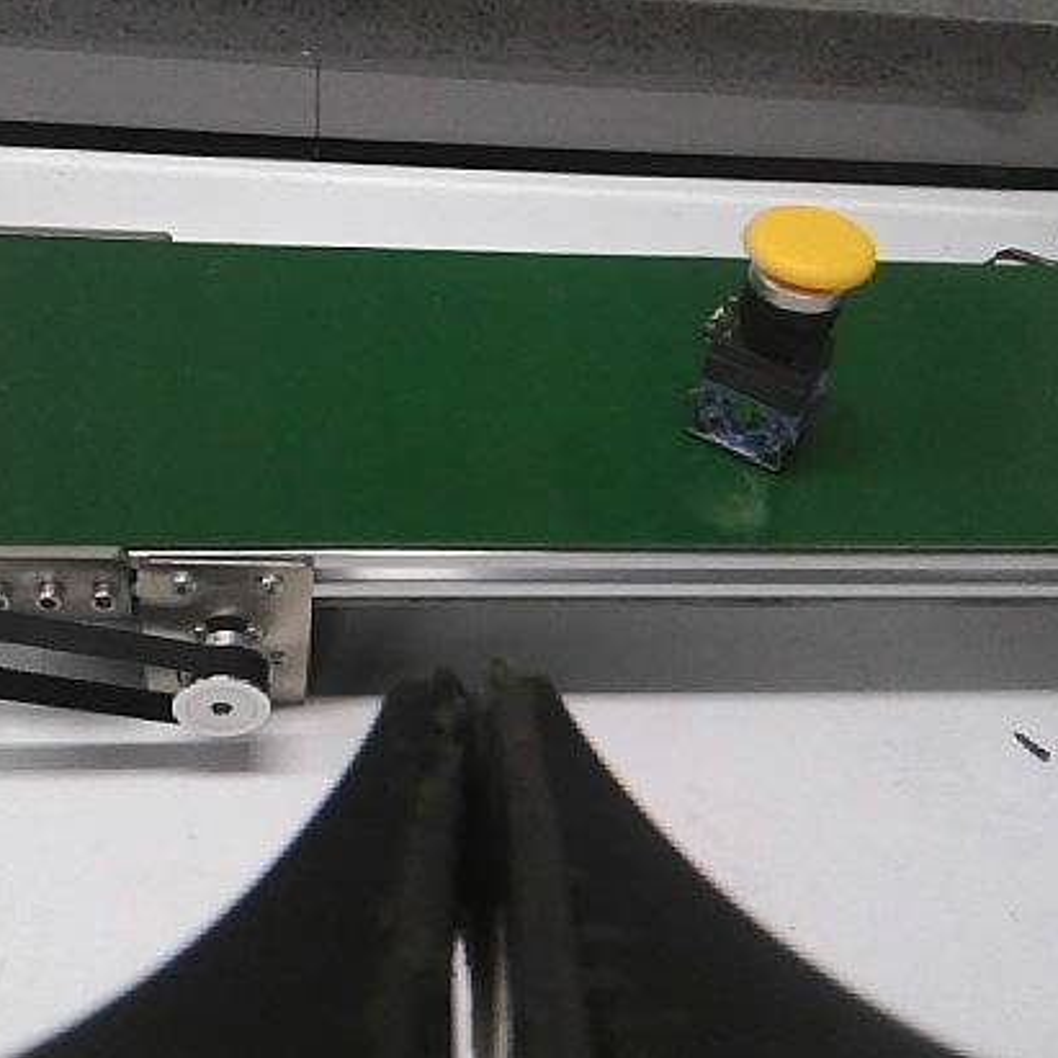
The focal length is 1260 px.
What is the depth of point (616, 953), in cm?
7.2
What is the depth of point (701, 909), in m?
0.08
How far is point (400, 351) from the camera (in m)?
0.43
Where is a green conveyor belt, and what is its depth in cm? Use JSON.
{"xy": [132, 395], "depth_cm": 39.8}
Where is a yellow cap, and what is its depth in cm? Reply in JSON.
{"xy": [812, 248], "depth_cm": 36.3}
